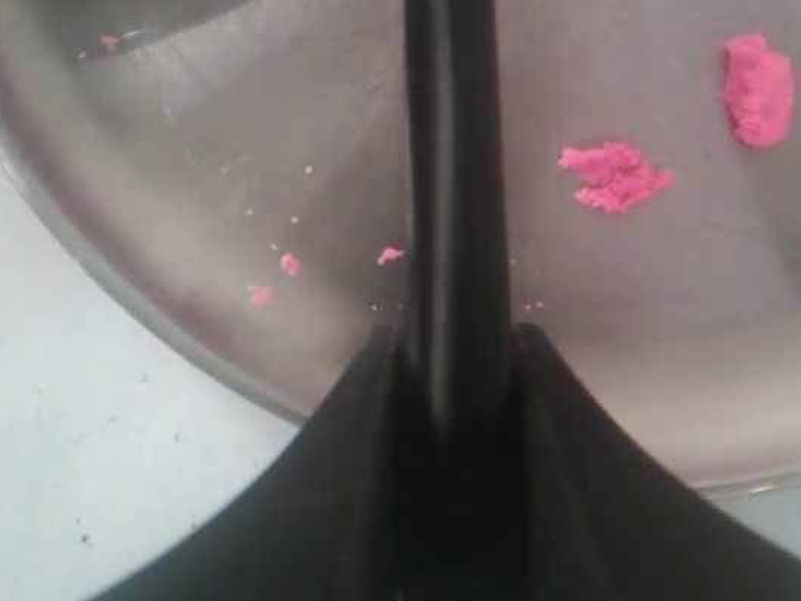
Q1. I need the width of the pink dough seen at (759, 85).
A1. It's about 0.5 inches across.

